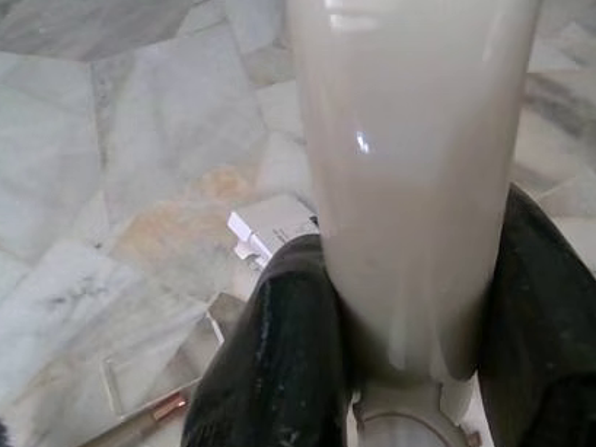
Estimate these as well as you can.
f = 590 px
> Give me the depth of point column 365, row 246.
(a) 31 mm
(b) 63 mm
b
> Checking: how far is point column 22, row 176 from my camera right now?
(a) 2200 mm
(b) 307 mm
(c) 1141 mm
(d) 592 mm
c
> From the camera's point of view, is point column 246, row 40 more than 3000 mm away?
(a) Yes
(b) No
b
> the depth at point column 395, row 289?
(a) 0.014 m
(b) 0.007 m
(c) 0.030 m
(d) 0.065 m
d
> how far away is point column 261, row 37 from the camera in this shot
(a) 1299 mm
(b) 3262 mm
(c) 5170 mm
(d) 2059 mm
a
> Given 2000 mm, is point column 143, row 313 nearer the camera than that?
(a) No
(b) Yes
b
